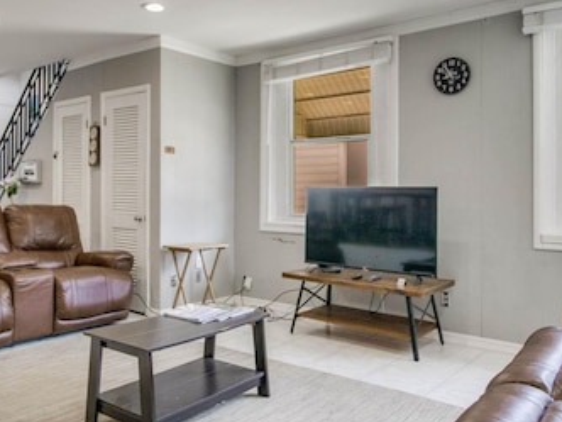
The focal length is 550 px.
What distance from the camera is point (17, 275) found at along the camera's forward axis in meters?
3.98

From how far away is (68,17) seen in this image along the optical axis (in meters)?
4.36

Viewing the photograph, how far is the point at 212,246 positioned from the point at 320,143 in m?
1.38

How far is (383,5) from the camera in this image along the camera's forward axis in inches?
163

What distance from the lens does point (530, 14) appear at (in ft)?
12.6

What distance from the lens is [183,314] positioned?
9.56 feet

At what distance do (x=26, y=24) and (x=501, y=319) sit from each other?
172 inches

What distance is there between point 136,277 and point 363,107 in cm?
258

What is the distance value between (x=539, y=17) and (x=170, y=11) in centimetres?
262

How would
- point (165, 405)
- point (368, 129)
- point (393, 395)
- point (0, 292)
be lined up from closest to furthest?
point (165, 405)
point (393, 395)
point (0, 292)
point (368, 129)

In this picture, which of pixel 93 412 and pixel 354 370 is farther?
pixel 354 370

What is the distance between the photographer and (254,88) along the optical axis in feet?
18.1

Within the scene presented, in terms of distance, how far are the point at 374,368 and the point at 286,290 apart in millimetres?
1791

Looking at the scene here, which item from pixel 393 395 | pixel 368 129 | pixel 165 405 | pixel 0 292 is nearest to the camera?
pixel 165 405

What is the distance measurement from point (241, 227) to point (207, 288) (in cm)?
73

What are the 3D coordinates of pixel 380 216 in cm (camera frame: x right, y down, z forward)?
(74, 4, 425)

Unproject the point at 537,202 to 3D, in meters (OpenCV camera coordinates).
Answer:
(1.75, -0.05, 3.88)

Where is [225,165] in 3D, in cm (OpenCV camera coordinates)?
(-56, -46, 558)

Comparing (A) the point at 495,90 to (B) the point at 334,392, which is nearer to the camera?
(B) the point at 334,392

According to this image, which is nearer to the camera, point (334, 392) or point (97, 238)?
point (334, 392)

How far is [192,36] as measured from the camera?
4.93m

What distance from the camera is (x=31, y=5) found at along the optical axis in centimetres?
405

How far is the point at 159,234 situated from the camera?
16.2 ft
